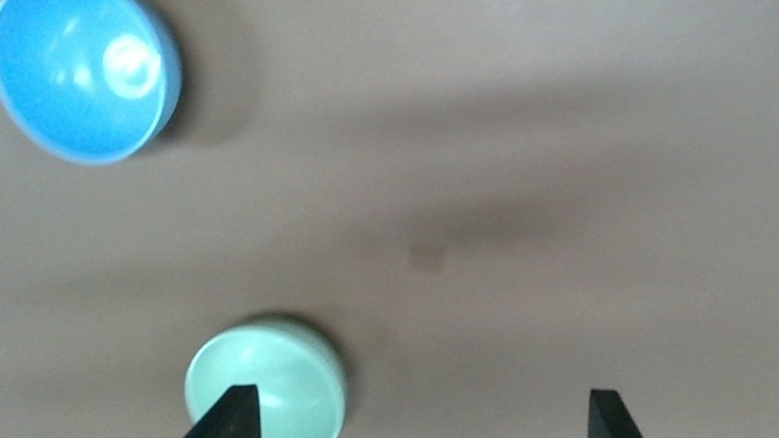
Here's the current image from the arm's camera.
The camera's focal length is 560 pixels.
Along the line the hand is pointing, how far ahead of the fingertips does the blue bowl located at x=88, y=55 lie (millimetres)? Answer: 273 mm.
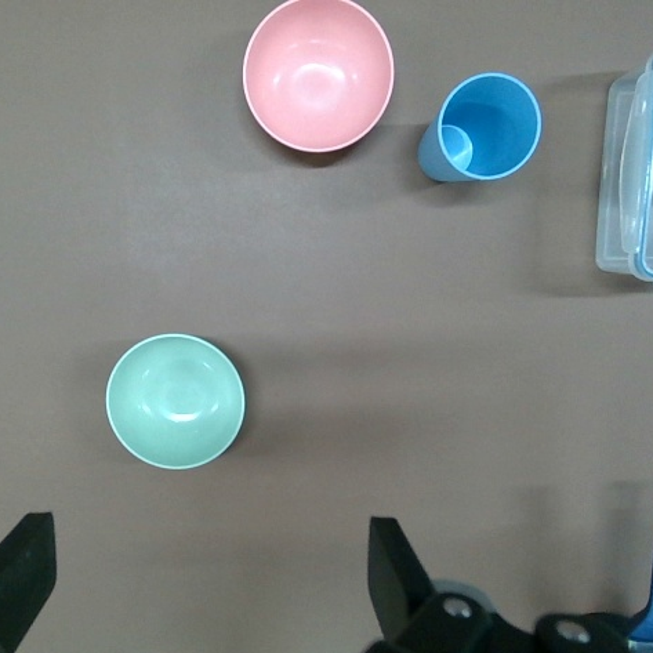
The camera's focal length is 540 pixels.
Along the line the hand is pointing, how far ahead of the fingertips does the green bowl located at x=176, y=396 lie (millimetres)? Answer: 402 mm.
